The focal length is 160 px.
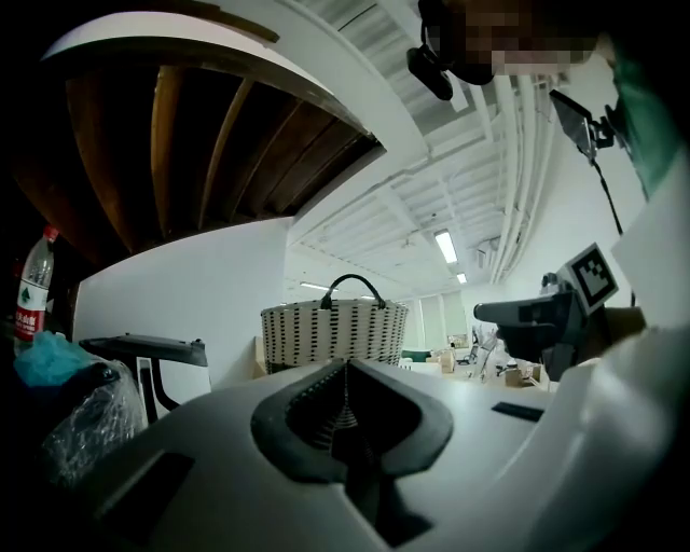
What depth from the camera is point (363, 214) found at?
82.94 inches

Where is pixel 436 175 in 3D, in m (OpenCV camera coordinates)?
(0.843, -0.926, 1.226)

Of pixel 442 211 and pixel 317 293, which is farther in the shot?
pixel 317 293

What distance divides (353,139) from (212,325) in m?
1.81

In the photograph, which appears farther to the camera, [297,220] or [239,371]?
[297,220]

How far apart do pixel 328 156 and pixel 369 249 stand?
6.878ft

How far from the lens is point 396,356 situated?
38.8cm

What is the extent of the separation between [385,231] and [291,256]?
1809mm

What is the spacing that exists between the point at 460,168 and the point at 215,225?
8.149 feet

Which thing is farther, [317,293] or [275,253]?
[317,293]

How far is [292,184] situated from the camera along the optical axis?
4.461 feet

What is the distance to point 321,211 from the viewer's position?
171.8 centimetres

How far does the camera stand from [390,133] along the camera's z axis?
876 millimetres

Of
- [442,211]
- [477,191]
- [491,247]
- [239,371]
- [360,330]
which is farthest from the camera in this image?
[491,247]

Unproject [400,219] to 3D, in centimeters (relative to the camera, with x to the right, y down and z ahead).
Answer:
(71.2, -71.7, 191.2)

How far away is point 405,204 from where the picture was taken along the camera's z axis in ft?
6.31

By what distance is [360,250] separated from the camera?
10.247 ft

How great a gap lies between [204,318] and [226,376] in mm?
524

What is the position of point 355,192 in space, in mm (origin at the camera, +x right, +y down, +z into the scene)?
(113, -809, 1457)

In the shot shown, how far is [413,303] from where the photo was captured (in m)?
5.33

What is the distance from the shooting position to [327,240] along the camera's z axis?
2.78m

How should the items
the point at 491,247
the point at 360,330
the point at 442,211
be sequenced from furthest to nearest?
the point at 491,247 > the point at 442,211 > the point at 360,330

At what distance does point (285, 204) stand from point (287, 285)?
9.861 feet
